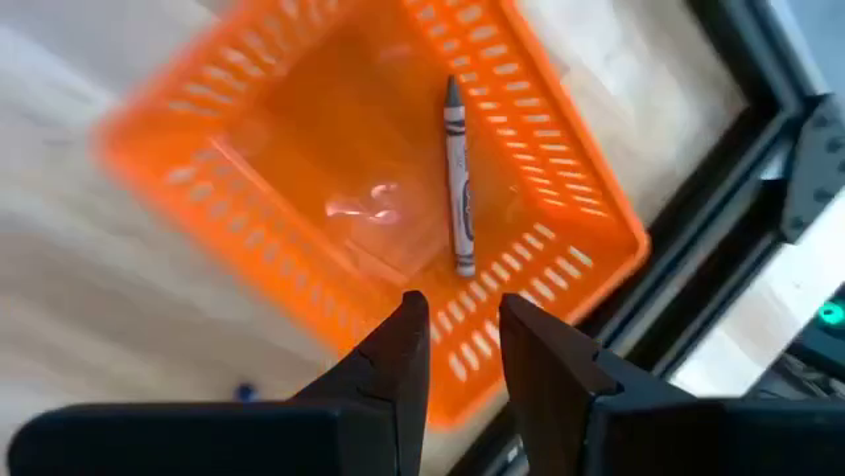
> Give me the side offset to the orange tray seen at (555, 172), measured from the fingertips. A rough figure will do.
4 cm right
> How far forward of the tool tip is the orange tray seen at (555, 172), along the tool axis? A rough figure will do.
8 cm
